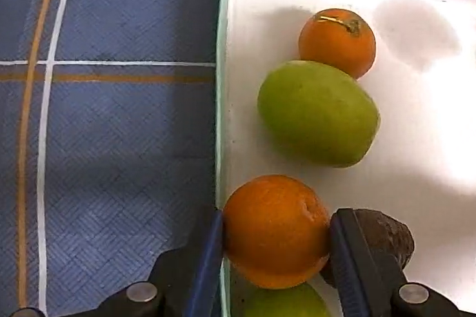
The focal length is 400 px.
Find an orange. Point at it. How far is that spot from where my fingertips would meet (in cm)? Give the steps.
Where the fingertips would meet: pixel (270, 215), depth: about 13.1 cm
Orange: pixel (273, 219), depth: about 11.2 cm
Forward = object depth - fingertip depth = 11.2 - 13.1 = -1.9 cm
Right of the fingertips: about 0.1 cm
Down from the fingertips: about -0.4 cm
Straight-line distance = sqrt(forward^2 + right^2 + down^2) = sqrt((-1.9)^2 + 0.1^2 + (-0.4)^2) = 1.9 cm
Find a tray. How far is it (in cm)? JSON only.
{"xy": [438, 167], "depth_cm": 18.8}
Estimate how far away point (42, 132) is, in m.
0.15
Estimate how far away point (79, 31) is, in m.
0.17
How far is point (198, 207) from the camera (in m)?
0.16
